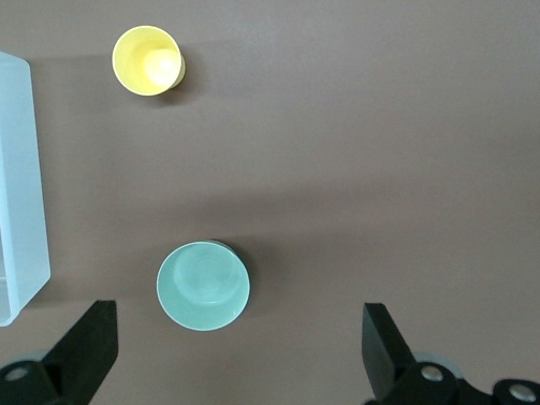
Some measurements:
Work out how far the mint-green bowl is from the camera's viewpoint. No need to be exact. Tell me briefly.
The mint-green bowl sits about 58 centimeters away.
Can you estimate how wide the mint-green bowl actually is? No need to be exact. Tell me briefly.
Looks like 12 centimeters.
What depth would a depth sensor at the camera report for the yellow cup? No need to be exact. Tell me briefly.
Roughly 54 centimeters from the viewpoint.
